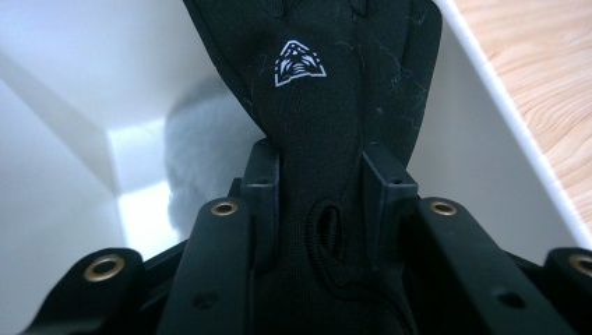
The distance from the surface at (504, 116) to the surface at (345, 250) is 29 cm.
The distance from the surface at (253, 41) to the surface at (548, 161) is 31 cm.
The range from the camera to the surface at (455, 231) is 7 cm.
